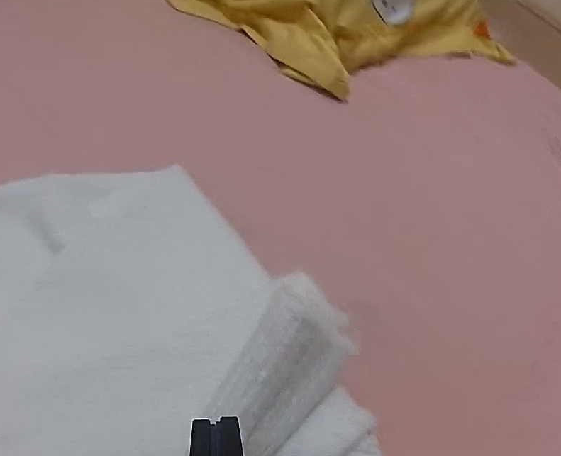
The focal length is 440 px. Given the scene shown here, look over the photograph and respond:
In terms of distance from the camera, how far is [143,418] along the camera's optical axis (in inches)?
6.07

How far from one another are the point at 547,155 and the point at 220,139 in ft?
1.165

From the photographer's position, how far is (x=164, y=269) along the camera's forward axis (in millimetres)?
205

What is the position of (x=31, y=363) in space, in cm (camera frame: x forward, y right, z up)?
(16.0, -10.7, -5.5)

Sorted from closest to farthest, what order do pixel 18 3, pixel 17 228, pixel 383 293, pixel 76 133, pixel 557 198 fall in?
pixel 17 228 → pixel 383 293 → pixel 76 133 → pixel 557 198 → pixel 18 3

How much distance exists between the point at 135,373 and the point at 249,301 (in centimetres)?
6.2

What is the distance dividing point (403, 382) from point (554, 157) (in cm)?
36.6

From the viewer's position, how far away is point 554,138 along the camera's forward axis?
446 millimetres

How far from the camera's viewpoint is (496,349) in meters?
0.233

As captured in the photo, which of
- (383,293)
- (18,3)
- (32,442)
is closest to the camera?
(32,442)

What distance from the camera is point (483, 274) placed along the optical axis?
10.84 inches

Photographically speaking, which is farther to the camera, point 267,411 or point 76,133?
point 76,133

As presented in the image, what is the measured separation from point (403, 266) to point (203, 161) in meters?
0.145

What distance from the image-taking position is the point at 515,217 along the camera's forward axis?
1.087ft

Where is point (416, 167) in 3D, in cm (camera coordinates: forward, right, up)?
(34.2, 11.0, 5.2)

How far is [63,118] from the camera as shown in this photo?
0.986 feet

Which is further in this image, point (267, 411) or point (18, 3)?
point (18, 3)

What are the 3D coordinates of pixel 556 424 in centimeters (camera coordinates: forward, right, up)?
(20.6, 17.2, -10.4)

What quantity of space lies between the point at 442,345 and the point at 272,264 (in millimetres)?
105

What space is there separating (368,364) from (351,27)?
0.342m

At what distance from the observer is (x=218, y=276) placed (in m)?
0.208

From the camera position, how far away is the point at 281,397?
0.162 meters
